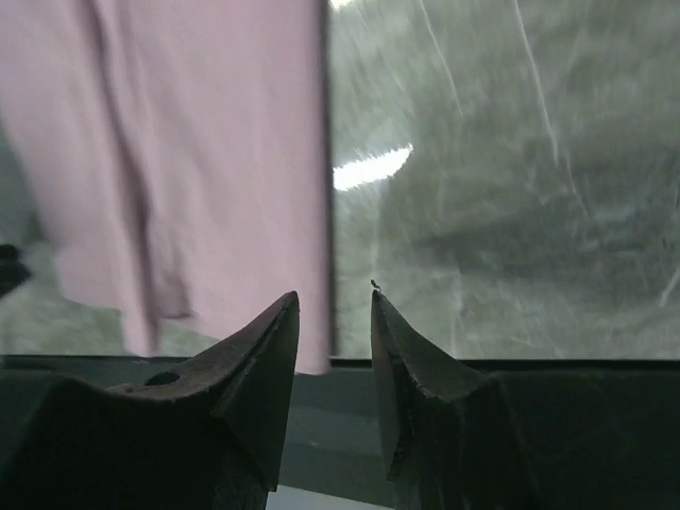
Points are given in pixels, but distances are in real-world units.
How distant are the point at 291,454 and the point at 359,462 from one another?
5.4cm

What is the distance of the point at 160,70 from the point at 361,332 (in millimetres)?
141

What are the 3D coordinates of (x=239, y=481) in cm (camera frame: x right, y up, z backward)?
(-2.0, -4.3, -7.7)

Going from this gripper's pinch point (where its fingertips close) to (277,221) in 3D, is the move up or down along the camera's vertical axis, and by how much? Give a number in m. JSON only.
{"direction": "up", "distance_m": 0.032}

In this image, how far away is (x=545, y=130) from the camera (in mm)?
121

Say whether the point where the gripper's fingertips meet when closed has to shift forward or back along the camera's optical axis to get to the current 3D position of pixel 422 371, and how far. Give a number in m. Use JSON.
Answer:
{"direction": "back", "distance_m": 0.068}

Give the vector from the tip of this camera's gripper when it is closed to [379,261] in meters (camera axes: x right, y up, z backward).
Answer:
(0.018, 0.015, -0.022)

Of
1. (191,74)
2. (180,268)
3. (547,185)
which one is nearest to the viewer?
(547,185)

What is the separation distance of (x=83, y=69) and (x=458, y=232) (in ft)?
0.582

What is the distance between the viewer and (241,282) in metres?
0.214

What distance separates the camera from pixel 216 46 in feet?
0.496

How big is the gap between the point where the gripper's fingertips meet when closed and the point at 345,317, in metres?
0.049

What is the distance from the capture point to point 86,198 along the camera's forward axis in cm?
23.3

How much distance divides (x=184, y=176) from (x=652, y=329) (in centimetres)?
19.6

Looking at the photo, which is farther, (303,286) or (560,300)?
(303,286)

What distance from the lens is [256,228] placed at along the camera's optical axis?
7.50 inches

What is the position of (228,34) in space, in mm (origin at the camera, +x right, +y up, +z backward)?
(-42, 77, -147)

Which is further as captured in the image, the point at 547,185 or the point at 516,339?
the point at 516,339

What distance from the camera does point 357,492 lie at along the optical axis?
26.8 centimetres

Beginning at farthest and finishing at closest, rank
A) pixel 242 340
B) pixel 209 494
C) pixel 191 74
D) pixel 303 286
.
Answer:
pixel 303 286, pixel 191 74, pixel 242 340, pixel 209 494

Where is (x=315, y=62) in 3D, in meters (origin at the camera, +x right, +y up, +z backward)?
(-0.011, 0.064, -0.139)

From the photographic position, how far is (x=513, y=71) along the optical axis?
0.117 metres

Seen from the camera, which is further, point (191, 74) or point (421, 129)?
point (191, 74)

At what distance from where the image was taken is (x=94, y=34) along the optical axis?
171 millimetres

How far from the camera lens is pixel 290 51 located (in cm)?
14.1

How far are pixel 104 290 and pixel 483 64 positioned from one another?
27.0 cm

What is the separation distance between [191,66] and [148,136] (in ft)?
0.152
